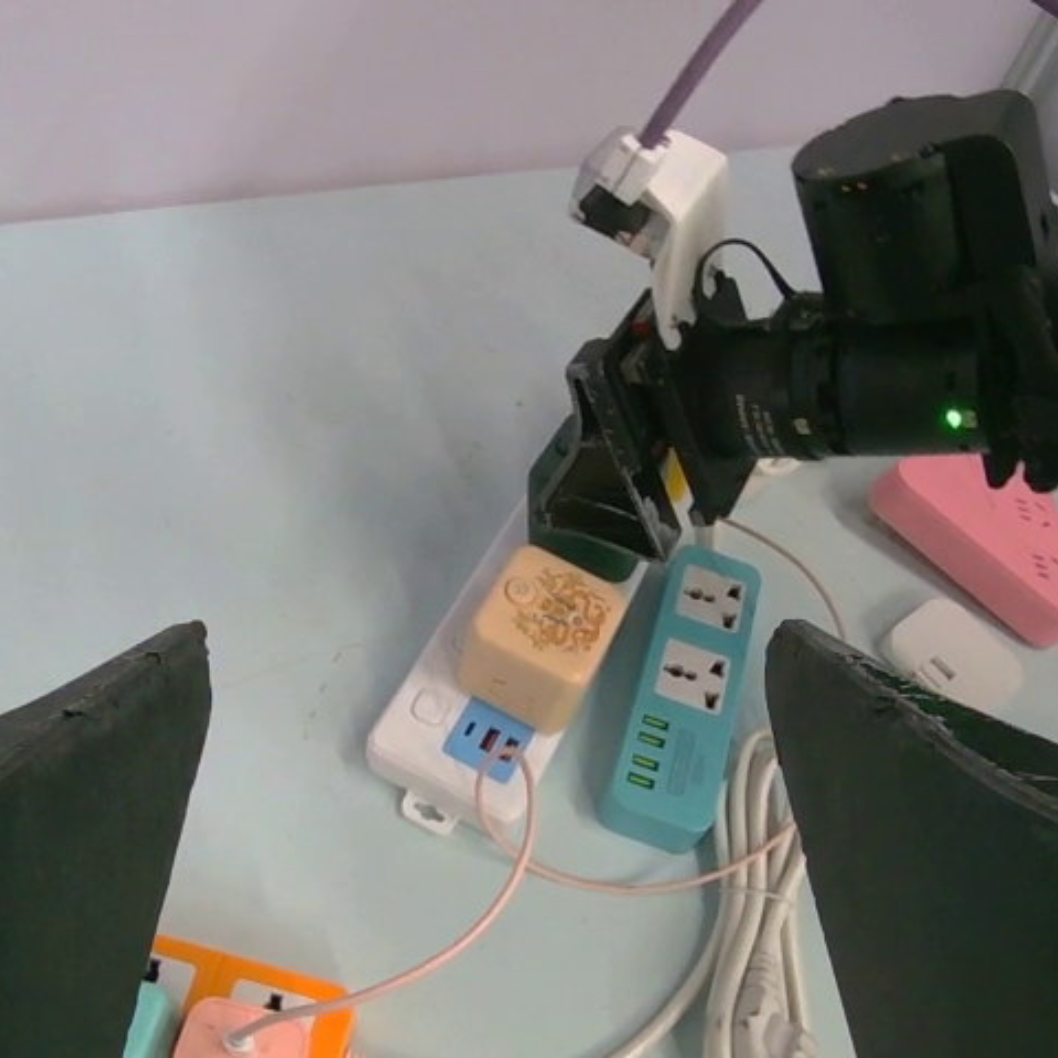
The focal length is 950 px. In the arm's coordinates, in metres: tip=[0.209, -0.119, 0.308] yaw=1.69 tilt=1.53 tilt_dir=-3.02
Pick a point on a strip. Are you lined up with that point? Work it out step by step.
Strip: pixel (437, 739)
Spot straight below the gripper: (411, 1027)
Offset right in the image ~ 0.005 m
Offset up in the image ~ 0.113 m
Image right, in the arm's axes = (cos(yaw), sin(yaw)) = (cos(1.69), sin(1.69)) = (-0.119, 0.993)
Image up, in the arm's axes = (-sin(yaw), cos(yaw)) = (-0.993, -0.119)
Move = offset right * image right + offset up * image up = 0.005 * (-0.119, 0.993) + 0.113 * (-0.993, -0.119) = (-0.113, -0.008) m
Goal = tip + move = (0.209, -0.119) + (-0.113, -0.008) = (0.096, -0.127) m
Length of the move = sqrt((-0.113)**2 + (-0.008)**2) = 0.113 m
Lined up (within 0.02 m)? 0.113 >= 0.02, so no
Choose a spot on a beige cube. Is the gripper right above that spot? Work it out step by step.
Beige cube: pixel (552, 635)
Spot straight below the gripper: (411, 1027)
Offset right in the image ~ 0.049 m
Offset up in the image ~ 0.137 m
Image right, in the arm's axes = (cos(yaw), sin(yaw)) = (cos(1.69), sin(1.69)) = (-0.119, 0.993)
Image up, in the arm's axes = (-sin(yaw), cos(yaw)) = (-0.993, -0.119)
Move = offset right * image right + offset up * image up = 0.049 * (-0.119, 0.993) + 0.137 * (-0.993, -0.119) = (-0.142, 0.032) m
Goal = tip + move = (0.209, -0.119) + (-0.142, 0.032) = (0.067, -0.087) m
Length of the move = sqrt((-0.142)**2 + 0.032**2) = 0.146 m
Lined up (within 0.02 m)? 0.146 >= 0.02, so no
